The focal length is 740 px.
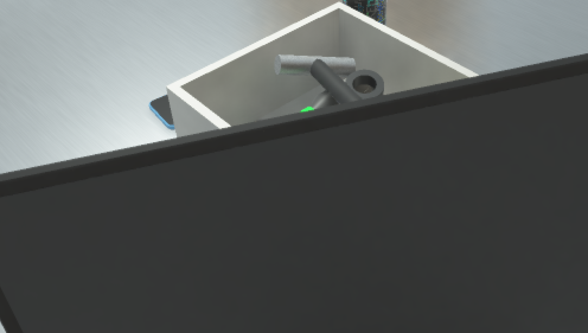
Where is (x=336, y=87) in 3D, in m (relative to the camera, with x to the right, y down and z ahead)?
(0.053, -0.100, 0.922)

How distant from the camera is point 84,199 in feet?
1.302

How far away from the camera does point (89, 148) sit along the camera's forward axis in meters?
1.046

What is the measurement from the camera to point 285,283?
0.486 meters

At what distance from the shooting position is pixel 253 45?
100.0cm

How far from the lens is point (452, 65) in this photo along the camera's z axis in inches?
36.94

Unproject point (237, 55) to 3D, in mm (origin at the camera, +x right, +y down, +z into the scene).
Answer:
(-75, -149, 985)

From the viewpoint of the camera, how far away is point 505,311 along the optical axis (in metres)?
0.577

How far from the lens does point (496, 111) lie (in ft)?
1.419

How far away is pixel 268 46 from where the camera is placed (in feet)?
3.305

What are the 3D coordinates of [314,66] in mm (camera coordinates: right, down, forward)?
(28, -134, 985)

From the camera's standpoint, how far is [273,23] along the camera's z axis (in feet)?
4.160
